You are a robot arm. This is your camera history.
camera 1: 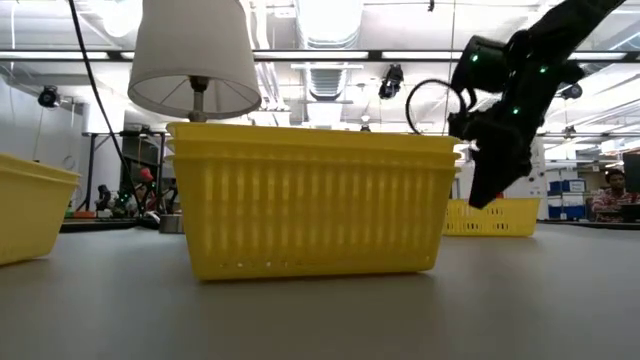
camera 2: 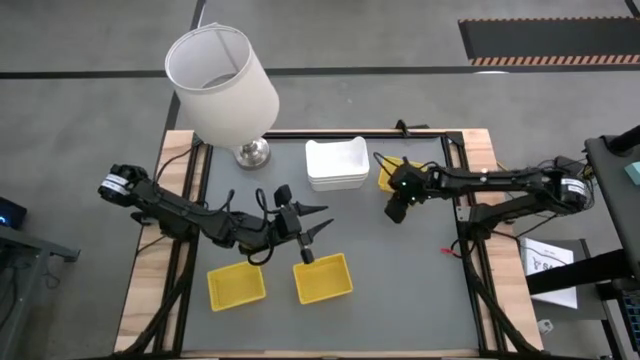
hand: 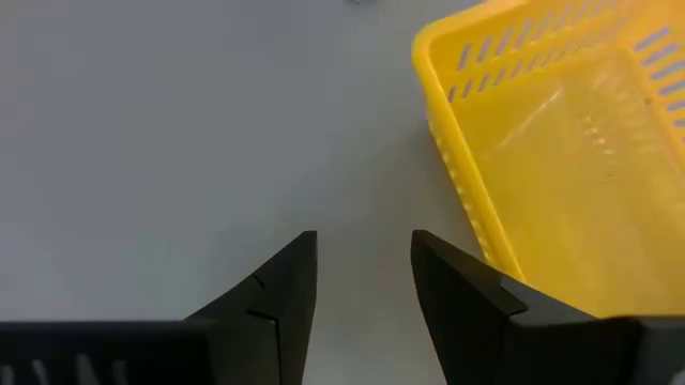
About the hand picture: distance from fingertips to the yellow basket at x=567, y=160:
11 cm
